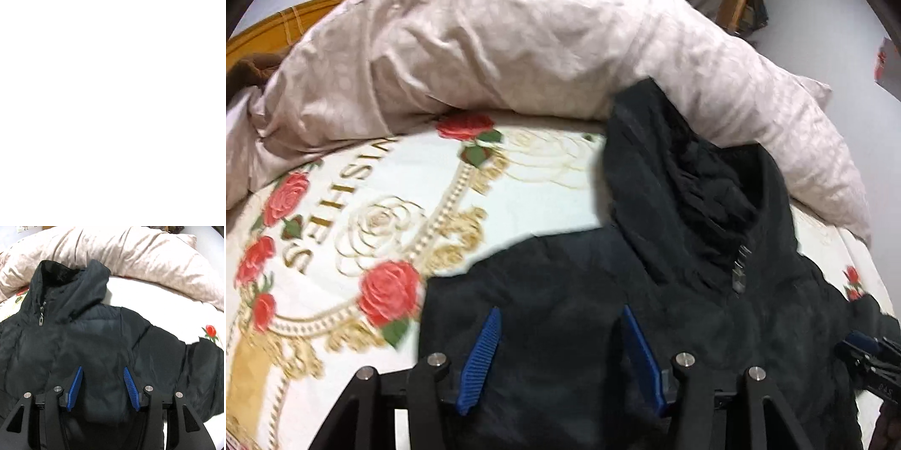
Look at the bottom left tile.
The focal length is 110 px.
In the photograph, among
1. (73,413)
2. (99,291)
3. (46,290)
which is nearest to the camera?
(73,413)

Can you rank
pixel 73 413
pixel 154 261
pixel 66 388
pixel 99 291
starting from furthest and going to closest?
pixel 154 261 → pixel 99 291 → pixel 73 413 → pixel 66 388

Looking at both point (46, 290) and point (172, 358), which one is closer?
point (172, 358)

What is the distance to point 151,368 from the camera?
141 mm

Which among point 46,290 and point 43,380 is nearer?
point 43,380

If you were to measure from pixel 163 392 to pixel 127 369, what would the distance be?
6.8 cm

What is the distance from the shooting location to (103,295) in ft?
0.698

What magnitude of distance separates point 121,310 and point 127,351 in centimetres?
8.8

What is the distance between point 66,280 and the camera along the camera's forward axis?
31.2 cm

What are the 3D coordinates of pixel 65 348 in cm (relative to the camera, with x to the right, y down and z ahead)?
(-6.6, 1.5, 13.9)

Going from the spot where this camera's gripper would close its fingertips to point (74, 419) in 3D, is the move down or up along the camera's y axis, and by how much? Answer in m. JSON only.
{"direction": "down", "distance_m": 0.058}

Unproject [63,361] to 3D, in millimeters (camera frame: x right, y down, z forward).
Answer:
(-65, 31, 129)

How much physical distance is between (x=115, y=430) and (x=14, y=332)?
0.250 meters

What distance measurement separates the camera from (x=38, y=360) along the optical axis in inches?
4.93

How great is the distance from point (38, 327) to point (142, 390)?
210mm

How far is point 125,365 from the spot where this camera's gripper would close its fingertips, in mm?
31

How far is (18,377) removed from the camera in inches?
4.19

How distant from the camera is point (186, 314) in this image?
0.887 ft

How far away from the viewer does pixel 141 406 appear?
0.199 feet

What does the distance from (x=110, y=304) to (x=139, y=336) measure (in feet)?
0.457

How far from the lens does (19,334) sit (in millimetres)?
148

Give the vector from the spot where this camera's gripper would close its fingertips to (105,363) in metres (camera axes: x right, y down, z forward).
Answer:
(0.002, -0.009, 0.004)

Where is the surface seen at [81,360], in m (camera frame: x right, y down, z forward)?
(-0.039, 0.028, 0.131)

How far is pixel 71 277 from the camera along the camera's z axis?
1.022 feet

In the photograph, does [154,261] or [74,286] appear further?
[154,261]

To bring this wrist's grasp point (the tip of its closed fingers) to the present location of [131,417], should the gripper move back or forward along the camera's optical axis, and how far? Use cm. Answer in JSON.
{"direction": "back", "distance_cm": 2.3}

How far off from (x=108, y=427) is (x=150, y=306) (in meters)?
0.296
